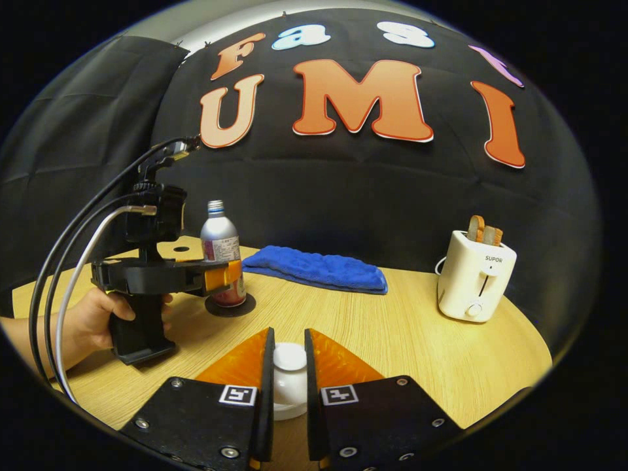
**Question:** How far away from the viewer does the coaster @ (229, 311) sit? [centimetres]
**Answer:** Maybe 34.4 cm.

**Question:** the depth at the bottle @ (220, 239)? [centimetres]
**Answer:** 28.2 cm.

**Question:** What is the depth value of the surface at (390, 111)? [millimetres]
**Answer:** Around 440 mm.

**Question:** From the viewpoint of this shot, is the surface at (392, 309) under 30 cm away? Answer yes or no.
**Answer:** no

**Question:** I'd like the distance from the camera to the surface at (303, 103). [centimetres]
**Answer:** Maybe 52.3 cm.

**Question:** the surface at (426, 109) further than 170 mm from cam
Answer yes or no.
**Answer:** yes

